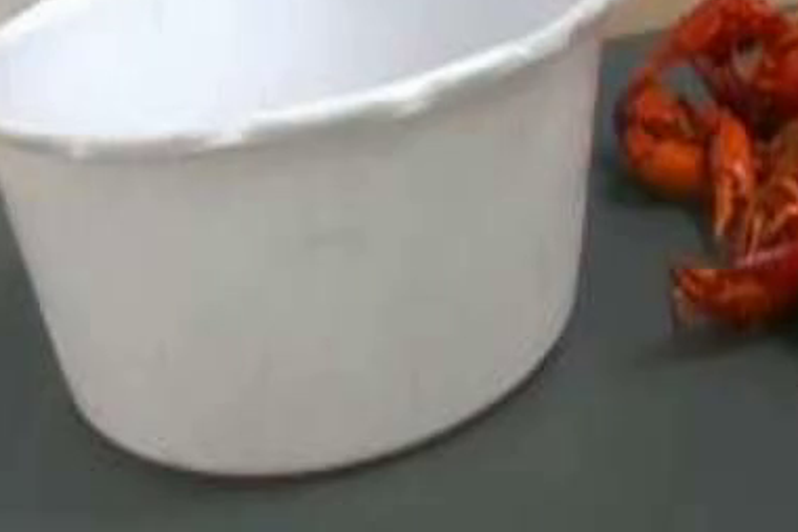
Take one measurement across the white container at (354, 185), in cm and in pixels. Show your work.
Physical span ≈ 18.3 cm
Endpoints: (27, 267), (592, 126)
Span in pixels = √((592 − 27)² + (267 − 126)²) = 582 px
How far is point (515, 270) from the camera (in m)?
0.32
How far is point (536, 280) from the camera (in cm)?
33.1
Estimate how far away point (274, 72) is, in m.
0.49
